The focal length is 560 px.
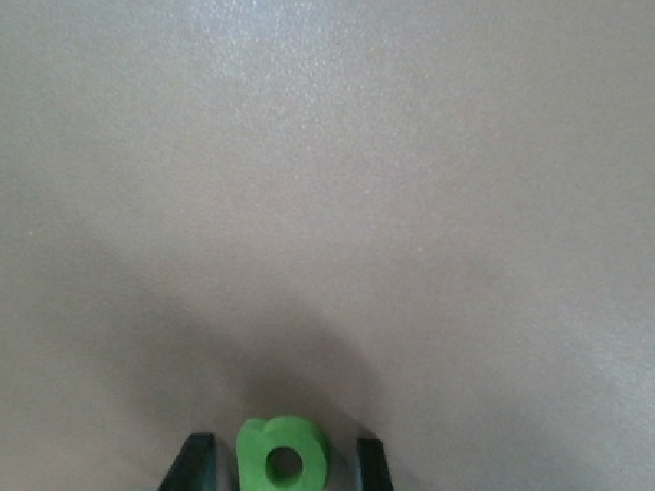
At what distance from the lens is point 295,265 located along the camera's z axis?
0.15 meters

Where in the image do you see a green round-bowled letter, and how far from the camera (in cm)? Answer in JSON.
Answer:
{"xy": [281, 474], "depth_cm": 15.1}

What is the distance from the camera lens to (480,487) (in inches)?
6.06

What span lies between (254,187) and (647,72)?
106 millimetres

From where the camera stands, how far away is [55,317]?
153mm

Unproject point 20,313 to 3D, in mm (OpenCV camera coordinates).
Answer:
(-86, 19, 153)

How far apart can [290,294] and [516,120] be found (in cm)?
7.5

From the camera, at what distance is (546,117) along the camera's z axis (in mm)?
147

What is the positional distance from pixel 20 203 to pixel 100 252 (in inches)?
1.00

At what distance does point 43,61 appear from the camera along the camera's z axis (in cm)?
14.9

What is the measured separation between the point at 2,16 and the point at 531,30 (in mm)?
139

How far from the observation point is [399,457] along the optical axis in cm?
15.4

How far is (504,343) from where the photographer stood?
0.15 metres

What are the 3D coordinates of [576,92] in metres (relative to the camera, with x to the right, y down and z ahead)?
(0.065, -0.040, 0.146)

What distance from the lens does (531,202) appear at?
148mm
